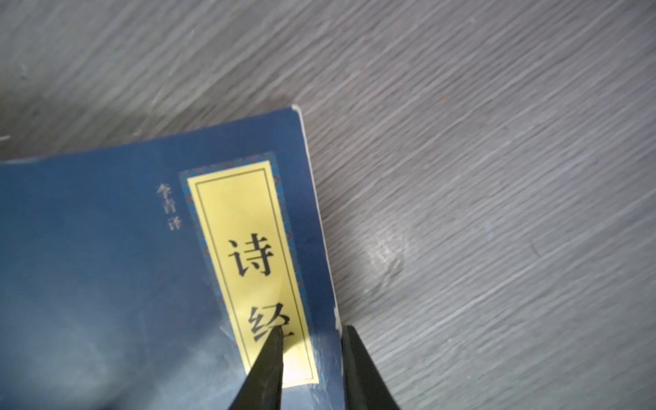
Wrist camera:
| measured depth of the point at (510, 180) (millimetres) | 90 |
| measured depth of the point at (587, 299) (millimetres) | 100 |
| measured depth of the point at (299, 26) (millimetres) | 79 |
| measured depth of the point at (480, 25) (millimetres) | 79 |
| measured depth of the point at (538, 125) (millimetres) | 86 |
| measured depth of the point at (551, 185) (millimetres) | 90 |
